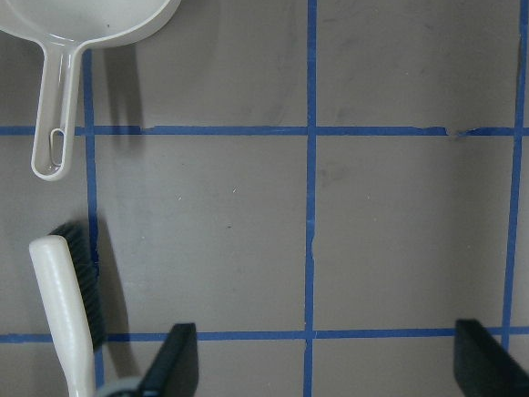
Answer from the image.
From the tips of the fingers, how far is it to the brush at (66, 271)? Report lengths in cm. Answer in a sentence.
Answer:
The distance from the fingertips to the brush at (66, 271) is 35.5 cm.
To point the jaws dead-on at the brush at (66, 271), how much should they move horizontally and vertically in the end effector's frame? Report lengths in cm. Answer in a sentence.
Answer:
The sideways and vertical offset from the gripper's axis to the brush at (66, 271) is 24.0 cm to the left and 5.9 cm down.
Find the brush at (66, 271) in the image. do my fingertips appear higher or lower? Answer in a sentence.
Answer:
In the image, the fingertips appear lower than the brush at (66, 271).
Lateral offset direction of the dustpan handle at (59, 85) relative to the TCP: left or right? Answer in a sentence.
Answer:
Compared with the jaws, the dustpan handle at (59, 85) is off to the left.
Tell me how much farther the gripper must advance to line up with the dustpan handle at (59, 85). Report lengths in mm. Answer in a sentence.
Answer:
For the fingertips to be even with the dustpan handle at (59, 85), the arm must advance 249 mm.
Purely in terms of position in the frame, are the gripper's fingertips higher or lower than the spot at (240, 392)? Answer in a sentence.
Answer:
In the frame, the gripper's fingertips appear higher than the spot at (240, 392).
